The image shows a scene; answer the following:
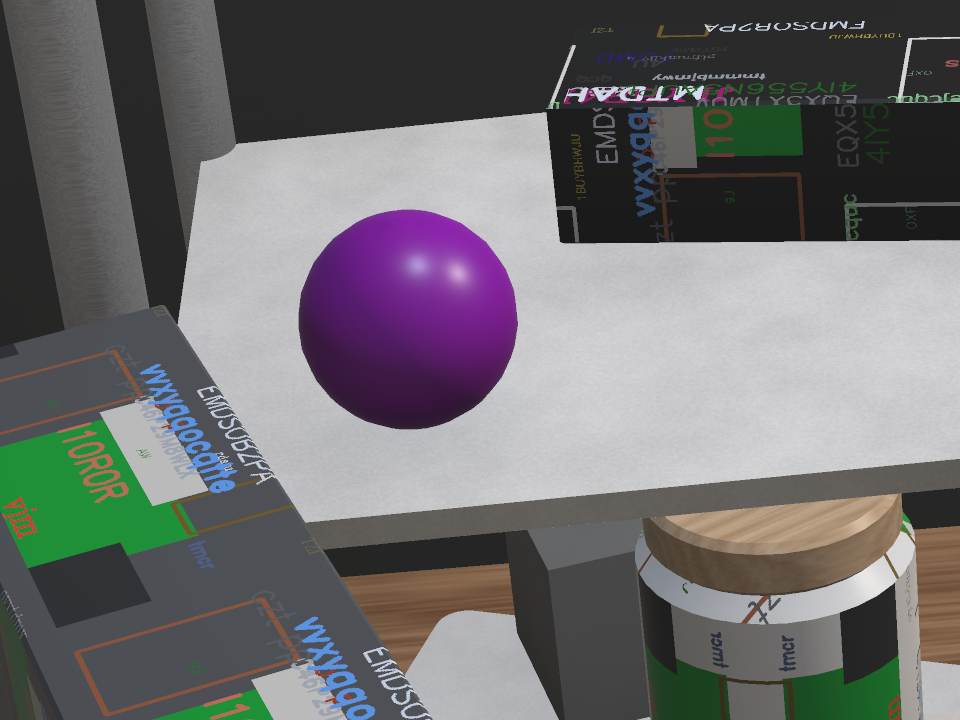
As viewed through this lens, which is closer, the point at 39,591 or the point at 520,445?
the point at 39,591

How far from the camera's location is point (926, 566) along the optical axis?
39.29 inches

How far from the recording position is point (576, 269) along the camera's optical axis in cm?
74.8

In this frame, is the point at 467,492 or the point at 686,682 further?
the point at 686,682

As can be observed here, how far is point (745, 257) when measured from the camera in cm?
74.5

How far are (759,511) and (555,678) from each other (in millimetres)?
171

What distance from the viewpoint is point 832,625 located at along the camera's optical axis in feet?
2.537

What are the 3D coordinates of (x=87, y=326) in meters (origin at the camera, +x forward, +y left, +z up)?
(0.608, 0.074, 0.006)

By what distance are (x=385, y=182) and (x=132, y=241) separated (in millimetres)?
179

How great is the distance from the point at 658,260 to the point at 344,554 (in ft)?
1.773

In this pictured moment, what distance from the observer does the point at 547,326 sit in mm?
725

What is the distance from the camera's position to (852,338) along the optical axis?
0.706 metres

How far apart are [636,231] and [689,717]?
12.7cm

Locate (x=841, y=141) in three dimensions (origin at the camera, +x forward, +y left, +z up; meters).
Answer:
(0.733, -0.082, 0.050)

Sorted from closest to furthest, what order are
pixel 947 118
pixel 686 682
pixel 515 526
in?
pixel 515 526, pixel 947 118, pixel 686 682

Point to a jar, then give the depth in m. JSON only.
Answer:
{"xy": [782, 613], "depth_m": 0.772}

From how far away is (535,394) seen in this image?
0.699 metres

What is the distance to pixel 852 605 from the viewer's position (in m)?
0.774
